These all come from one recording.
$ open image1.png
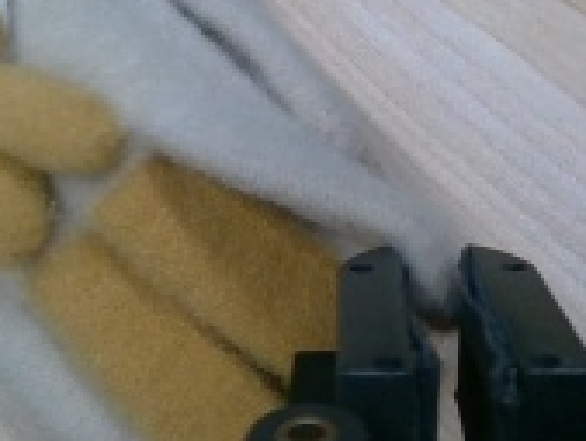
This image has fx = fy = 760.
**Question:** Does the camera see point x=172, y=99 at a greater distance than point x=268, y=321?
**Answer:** Yes

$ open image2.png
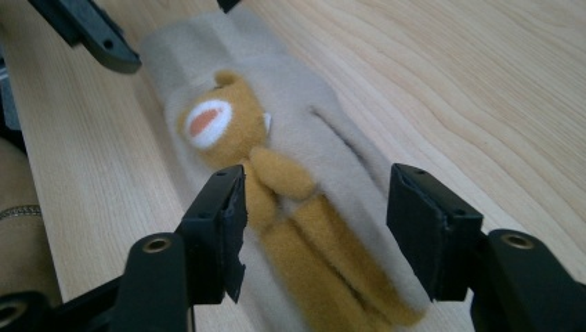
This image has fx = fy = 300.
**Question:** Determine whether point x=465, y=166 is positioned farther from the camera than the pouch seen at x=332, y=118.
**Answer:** Yes

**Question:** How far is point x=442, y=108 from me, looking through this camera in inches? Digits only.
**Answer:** 7.4

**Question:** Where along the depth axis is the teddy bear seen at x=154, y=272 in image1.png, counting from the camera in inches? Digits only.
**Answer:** 5.2

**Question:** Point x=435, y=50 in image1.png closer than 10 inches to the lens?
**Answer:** Yes

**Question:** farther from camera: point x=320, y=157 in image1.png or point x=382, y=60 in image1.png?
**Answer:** point x=382, y=60 in image1.png

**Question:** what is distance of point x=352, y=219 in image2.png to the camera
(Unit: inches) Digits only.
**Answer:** 4.7

